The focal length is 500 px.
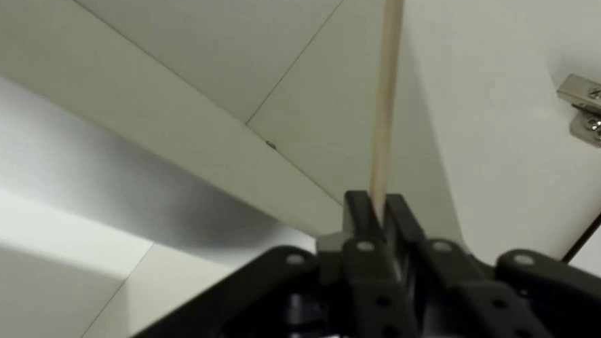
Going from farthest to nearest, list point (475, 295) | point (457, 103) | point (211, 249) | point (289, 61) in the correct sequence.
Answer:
1. point (289, 61)
2. point (457, 103)
3. point (211, 249)
4. point (475, 295)

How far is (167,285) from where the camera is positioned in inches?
18.97

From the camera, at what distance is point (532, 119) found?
0.354 meters

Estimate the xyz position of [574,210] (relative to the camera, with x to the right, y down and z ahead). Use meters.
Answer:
(0.172, 0.026, 0.318)

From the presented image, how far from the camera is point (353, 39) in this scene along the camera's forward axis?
474mm

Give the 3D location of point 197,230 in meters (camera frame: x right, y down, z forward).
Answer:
(-0.025, 0.015, 0.120)

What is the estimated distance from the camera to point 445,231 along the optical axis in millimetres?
356

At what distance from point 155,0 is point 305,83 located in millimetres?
161

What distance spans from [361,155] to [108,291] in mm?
299

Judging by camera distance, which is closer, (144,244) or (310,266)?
(310,266)

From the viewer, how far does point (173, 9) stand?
40.1 cm

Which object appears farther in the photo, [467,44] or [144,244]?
[144,244]

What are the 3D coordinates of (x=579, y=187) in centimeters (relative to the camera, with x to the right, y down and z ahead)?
(17.7, 1.2, 32.2)

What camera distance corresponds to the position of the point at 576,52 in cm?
35.5

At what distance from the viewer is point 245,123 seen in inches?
19.86

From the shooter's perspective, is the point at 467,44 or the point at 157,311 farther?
the point at 157,311

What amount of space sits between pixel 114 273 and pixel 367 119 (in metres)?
0.299

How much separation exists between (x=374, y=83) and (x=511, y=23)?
116mm

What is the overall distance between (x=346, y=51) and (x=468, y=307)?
40.0 cm

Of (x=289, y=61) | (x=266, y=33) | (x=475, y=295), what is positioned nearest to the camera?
(x=475, y=295)

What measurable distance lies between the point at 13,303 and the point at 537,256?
46.9cm

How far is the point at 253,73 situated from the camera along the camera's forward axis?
48.0 cm

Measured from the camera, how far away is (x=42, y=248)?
43.9cm
